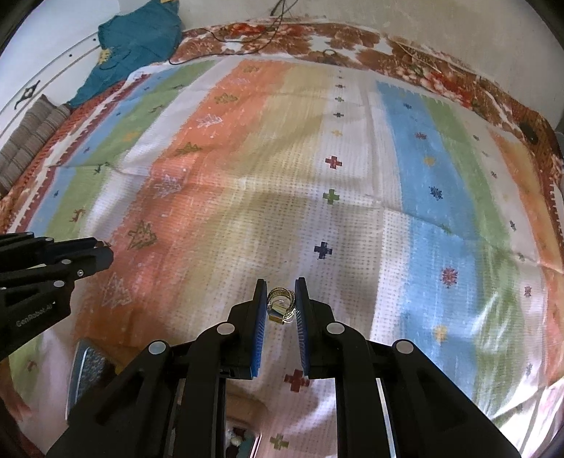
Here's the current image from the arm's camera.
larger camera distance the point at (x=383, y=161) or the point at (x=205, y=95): the point at (x=205, y=95)
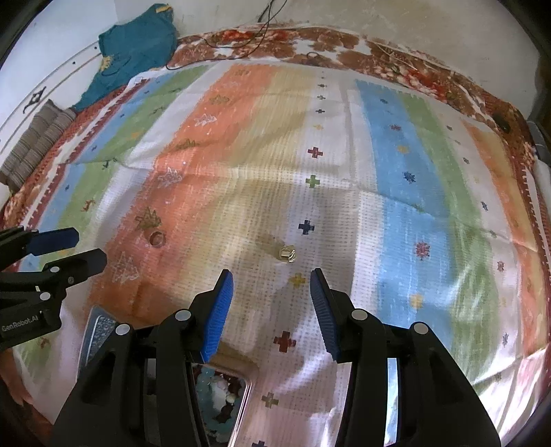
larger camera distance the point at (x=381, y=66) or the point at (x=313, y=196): the point at (x=381, y=66)
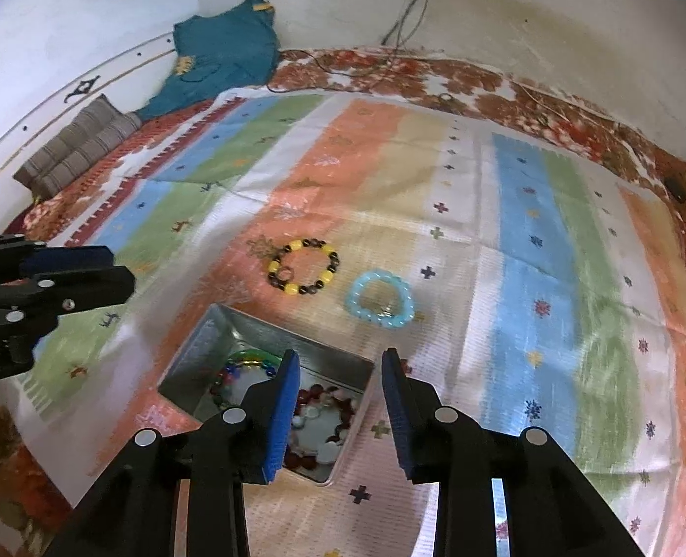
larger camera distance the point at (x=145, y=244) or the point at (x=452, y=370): the point at (x=145, y=244)
